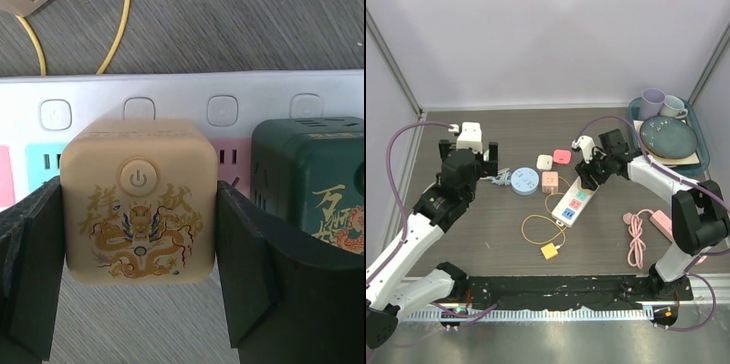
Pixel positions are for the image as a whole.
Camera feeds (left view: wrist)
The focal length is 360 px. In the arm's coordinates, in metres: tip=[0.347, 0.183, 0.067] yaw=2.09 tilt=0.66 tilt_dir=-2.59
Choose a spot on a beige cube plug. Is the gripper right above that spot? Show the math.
Beige cube plug: pixel (137, 209)
Spot straight below the gripper: (142, 187)
Offset right in the picture ≈ -0.001 m
Offset up in the picture ≈ 0.000 m
Picture right, in the arm's axes = (cos(yaw), sin(yaw)) = (cos(2.09), sin(2.09)) = (-0.496, 0.868)
Picture up, in the arm's axes = (-sin(yaw), cos(yaw)) = (-0.868, -0.496)
Move = offset right · picture right + offset up · picture up = -0.001 · (-0.496, 0.868) + 0.000 · (-0.868, -0.496) = (0.000, -0.001) m
Target = tip + move = (0.347, 0.183) + (0.000, -0.001) = (0.347, 0.182) m
Length of the move = √(0.000² + (-0.001)²) = 0.001 m
Lined up (within 0.02 m)? 0.001 < 0.02, so yes
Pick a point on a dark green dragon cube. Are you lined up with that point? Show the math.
Dark green dragon cube: pixel (349, 182)
Spot straight below the gripper: (142, 187)
Offset right in the picture ≈ 0.072 m
Offset up in the picture ≈ 0.012 m
Picture right, in the arm's axes = (cos(yaw), sin(yaw)) = (cos(2.09), sin(2.09)) = (-0.496, 0.868)
Picture up, in the arm's axes = (-sin(yaw), cos(yaw)) = (-0.868, -0.496)
Move = offset right · picture right + offset up · picture up = 0.072 · (-0.496, 0.868) + 0.012 · (-0.868, -0.496) = (-0.046, 0.057) m
Target = tip + move = (0.347, 0.183) + (-0.046, 0.057) = (0.301, 0.240) m
Length of the move = √((-0.046)² + 0.057²) = 0.073 m
Lined up (within 0.02 m)? 0.073 ≥ 0.02, so no
